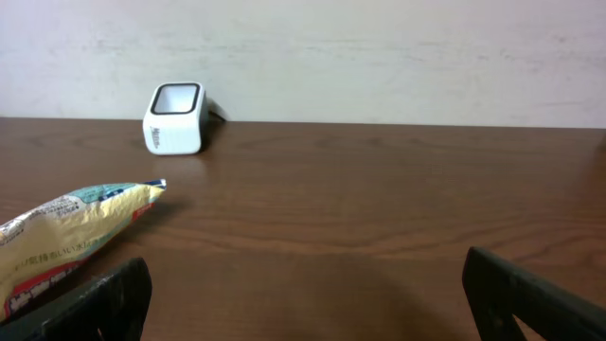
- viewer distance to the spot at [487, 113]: 23 in
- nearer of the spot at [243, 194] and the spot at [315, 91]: the spot at [243, 194]
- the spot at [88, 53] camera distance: 22 in
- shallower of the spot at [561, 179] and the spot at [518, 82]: the spot at [561, 179]
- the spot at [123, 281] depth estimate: 3 in
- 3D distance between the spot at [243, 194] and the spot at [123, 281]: 13 in
